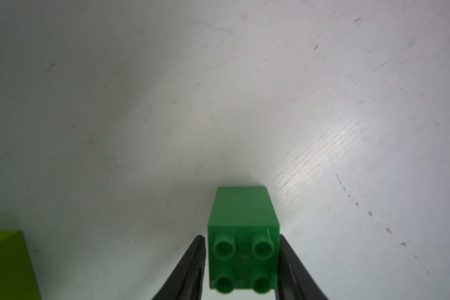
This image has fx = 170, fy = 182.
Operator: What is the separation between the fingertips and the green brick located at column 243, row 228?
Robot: 2.6 cm.
